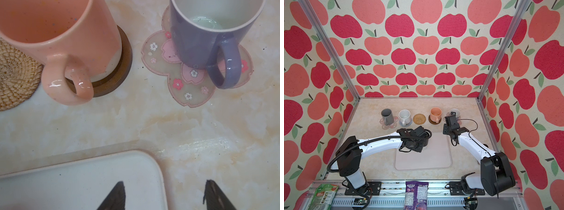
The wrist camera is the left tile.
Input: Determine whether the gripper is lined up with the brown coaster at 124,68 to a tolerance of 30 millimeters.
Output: no
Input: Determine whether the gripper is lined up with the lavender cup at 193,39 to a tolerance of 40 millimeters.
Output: no
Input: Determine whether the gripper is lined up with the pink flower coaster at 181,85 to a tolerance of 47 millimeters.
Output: yes
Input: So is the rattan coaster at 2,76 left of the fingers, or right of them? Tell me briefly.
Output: Left, no doubt.
